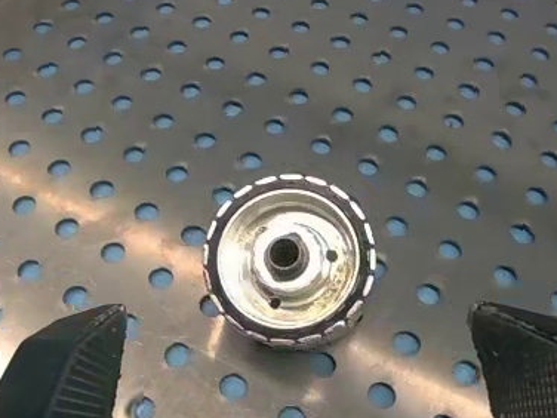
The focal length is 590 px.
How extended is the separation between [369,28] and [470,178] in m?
0.077

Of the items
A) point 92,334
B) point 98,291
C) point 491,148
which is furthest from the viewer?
point 491,148

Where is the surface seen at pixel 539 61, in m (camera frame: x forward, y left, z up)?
(0.234, -0.099, 0.055)

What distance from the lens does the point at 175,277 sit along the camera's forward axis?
16.2 cm

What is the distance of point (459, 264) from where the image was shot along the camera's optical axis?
17.6 centimetres

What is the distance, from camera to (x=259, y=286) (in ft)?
0.474

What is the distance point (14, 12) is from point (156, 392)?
0.161 meters

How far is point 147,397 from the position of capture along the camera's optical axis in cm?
14.1

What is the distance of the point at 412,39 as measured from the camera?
9.21 inches

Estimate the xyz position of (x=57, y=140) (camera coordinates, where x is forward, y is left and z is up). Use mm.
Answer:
(187, 72, 22)

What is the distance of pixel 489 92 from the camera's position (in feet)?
0.724

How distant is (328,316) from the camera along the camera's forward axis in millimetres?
141

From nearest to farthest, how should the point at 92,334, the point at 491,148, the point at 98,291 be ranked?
the point at 92,334 < the point at 98,291 < the point at 491,148

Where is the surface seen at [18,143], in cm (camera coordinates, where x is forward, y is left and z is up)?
(18.6, 8.5, 2.2)

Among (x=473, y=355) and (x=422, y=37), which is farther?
(x=422, y=37)

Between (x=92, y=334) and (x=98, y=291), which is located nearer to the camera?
(x=92, y=334)

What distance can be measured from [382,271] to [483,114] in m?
0.078

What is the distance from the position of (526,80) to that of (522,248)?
7.9 centimetres

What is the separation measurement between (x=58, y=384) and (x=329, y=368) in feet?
0.311

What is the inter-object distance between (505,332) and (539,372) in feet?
0.036

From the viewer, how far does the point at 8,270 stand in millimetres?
158

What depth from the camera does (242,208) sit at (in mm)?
151
